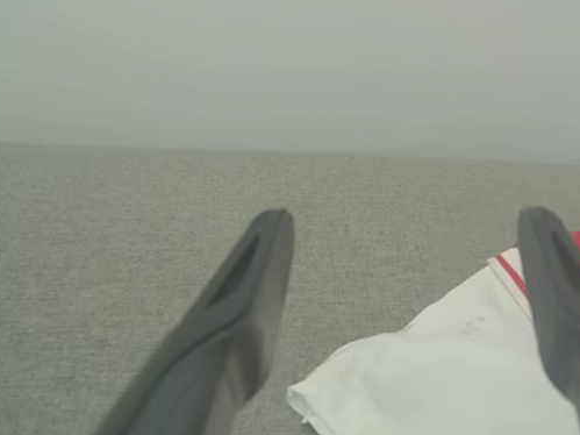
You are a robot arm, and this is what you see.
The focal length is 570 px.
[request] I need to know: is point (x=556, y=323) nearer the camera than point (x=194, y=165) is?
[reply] yes
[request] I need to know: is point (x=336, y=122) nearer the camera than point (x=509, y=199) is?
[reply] no
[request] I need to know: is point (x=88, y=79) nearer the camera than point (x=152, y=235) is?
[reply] no
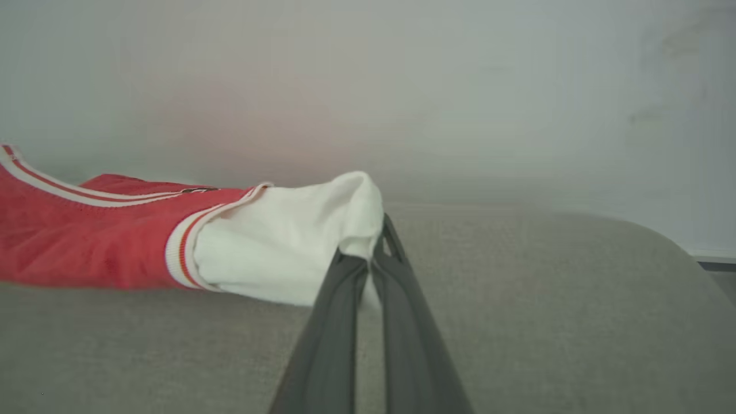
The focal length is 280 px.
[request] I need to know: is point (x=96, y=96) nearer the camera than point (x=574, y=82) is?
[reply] no
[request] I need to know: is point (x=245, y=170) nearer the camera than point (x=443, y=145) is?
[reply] no
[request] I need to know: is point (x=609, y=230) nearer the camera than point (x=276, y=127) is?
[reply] yes
